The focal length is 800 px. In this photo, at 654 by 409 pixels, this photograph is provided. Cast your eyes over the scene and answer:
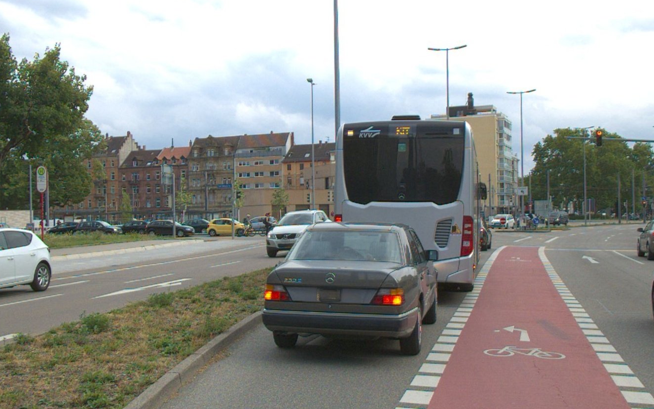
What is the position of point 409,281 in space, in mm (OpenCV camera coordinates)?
(849, 767, 8344)

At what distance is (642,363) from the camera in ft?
28.7

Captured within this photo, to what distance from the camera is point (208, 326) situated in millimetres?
9789

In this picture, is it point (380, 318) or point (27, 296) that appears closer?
point (380, 318)

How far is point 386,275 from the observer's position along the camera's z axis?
8211 mm

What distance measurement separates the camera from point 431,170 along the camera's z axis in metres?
14.3

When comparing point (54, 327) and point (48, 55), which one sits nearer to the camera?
point (54, 327)

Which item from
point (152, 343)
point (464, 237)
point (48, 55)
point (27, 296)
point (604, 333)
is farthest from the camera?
point (48, 55)

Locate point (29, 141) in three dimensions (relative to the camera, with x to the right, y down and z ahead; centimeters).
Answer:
(-1539, -308, 4033)

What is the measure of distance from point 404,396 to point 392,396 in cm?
10

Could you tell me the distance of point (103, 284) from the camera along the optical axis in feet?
63.8

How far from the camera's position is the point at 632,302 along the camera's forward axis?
597 inches

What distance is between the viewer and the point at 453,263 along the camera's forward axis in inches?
559

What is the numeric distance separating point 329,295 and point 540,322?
4.93 m

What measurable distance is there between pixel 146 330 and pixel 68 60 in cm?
3413

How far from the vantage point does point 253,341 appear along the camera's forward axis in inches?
383

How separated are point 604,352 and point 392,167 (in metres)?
5.83

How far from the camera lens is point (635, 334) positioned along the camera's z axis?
10974 millimetres

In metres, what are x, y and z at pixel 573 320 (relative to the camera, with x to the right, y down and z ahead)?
(3.72, 1.68, 12.29)

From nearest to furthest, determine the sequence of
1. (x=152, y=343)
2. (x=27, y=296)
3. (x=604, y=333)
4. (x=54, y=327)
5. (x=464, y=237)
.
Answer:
(x=152, y=343) → (x=54, y=327) → (x=604, y=333) → (x=464, y=237) → (x=27, y=296)

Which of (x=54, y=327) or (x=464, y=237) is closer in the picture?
(x=54, y=327)

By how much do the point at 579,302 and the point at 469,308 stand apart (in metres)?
2.45

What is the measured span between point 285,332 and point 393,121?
22.2 ft
